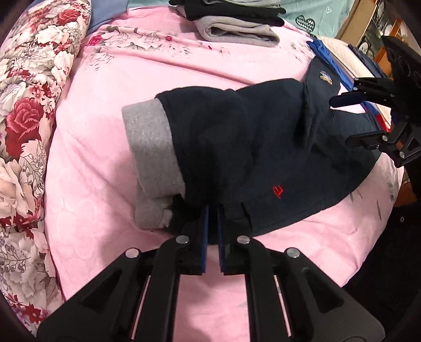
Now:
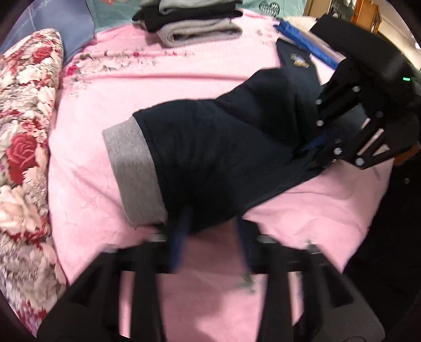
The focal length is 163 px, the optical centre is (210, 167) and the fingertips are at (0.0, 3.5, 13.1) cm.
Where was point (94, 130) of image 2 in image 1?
[109, 108]
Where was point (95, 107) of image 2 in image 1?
[114, 84]
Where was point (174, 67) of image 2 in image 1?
[207, 62]
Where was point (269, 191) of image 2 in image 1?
[285, 213]
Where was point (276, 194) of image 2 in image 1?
[292, 221]
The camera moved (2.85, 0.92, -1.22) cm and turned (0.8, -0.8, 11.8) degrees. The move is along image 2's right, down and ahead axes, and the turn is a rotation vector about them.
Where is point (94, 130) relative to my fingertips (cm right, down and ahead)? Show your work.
In image 1: (109, 108)
Lens distortion: too large to triangulate
Estimated depth ≈ 18.8 cm
Right of the camera ≈ -17.1 cm
Down from the camera ≈ -5.4 cm
From the fingertips = (right, down, depth) − fingertips = (-17.1, -5.4, 18.8) − (0.0, 3.5, 13.1) = (-17.1, -8.9, 5.7) cm
Between the fingers? no
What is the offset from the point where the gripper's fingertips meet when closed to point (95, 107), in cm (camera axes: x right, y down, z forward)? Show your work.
In image 1: (114, 84)
Lens distortion: too large to triangulate
Estimated depth ≈ 20.7 cm
Right of the camera ≈ -19.3 cm
Down from the camera ≈ -10.1 cm
From the fingertips = (right, down, depth) − fingertips = (-19.3, -10.1, 20.7) − (0.0, 3.5, 13.1) = (-19.3, -13.6, 7.6) cm
Between the fingers? no
